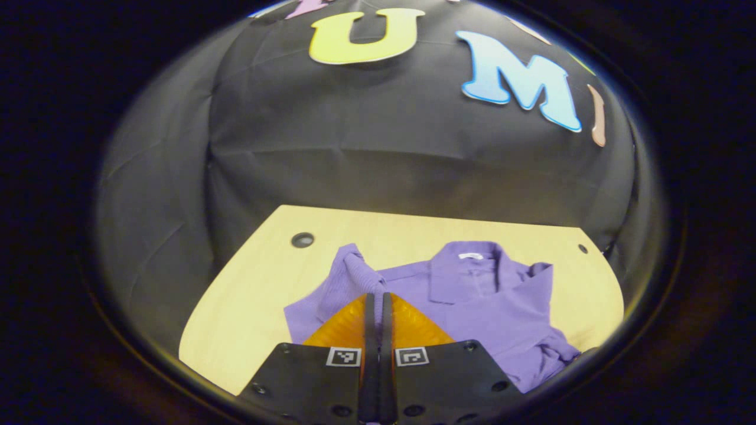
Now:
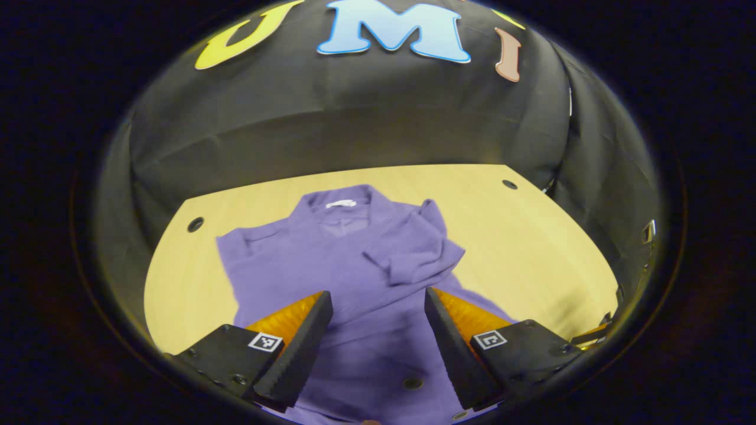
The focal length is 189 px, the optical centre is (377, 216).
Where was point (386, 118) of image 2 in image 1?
[509, 178]
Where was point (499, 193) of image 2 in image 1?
[574, 256]
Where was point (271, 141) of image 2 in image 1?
[404, 174]
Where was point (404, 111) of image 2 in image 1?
[523, 173]
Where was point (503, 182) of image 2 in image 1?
[579, 246]
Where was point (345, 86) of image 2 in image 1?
[485, 139]
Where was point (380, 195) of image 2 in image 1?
[504, 254]
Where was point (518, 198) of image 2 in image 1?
[587, 260]
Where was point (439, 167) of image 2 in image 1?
[534, 227]
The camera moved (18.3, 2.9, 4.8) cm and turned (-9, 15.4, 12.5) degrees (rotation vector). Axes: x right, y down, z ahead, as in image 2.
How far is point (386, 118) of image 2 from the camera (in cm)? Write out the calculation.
Same point in image 1: (509, 178)
Lens distortion: too large to triangulate
Depth by eye ≈ 42.6 cm
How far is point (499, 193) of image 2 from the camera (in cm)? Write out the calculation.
Same point in image 1: (574, 256)
Lens distortion: too large to triangulate
Depth by eye ≈ 44.0 cm
